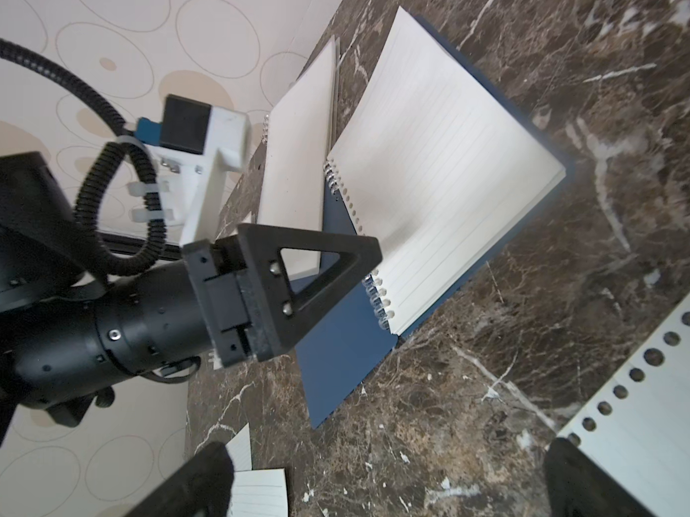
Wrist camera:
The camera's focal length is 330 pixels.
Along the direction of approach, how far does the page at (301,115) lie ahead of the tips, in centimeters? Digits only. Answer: 40.0
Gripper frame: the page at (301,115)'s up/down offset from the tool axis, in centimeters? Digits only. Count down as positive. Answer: -6.2
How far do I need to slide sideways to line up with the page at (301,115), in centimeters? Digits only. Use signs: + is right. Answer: -11.3
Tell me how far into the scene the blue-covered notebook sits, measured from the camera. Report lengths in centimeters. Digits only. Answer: 23.7
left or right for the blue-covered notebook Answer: right
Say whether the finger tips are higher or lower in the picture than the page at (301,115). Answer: lower
